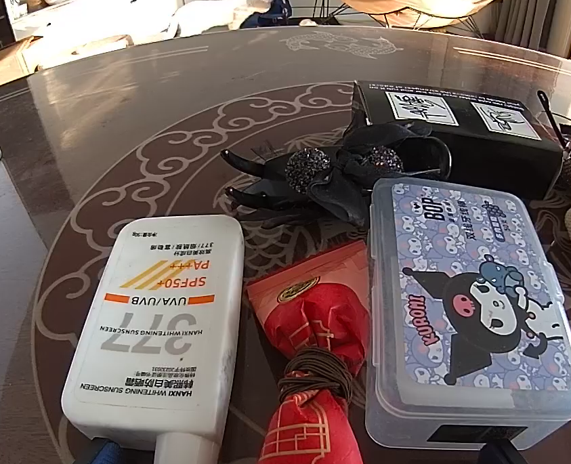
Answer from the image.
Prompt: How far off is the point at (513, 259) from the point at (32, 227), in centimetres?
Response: About 21.4 cm apart.

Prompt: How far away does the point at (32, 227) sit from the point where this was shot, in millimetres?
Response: Roughly 191 mm from the viewpoint.

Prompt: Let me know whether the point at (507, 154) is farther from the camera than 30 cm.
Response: Nope

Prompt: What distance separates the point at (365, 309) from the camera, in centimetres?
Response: 11.3 cm from the camera.

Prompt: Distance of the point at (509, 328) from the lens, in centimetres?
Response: Looks like 9.3 cm.

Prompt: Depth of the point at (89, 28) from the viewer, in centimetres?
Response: Approximately 225.8 cm.

